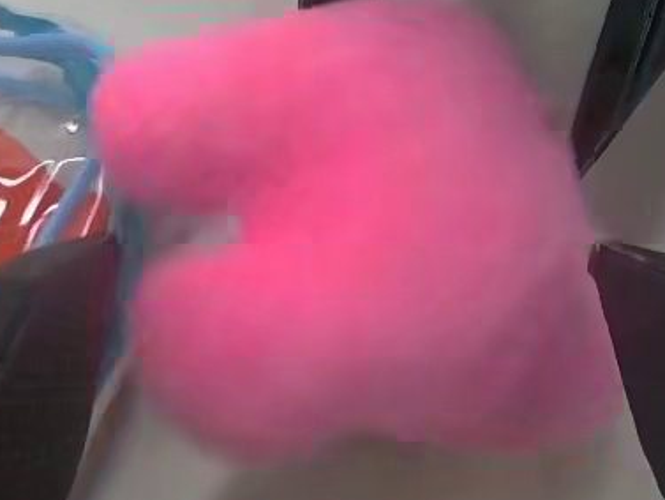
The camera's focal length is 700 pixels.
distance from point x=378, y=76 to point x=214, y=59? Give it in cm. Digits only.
2.7
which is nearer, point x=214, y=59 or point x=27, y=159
point x=214, y=59
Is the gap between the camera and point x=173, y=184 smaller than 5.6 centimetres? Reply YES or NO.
NO
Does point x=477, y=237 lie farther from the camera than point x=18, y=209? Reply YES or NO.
NO
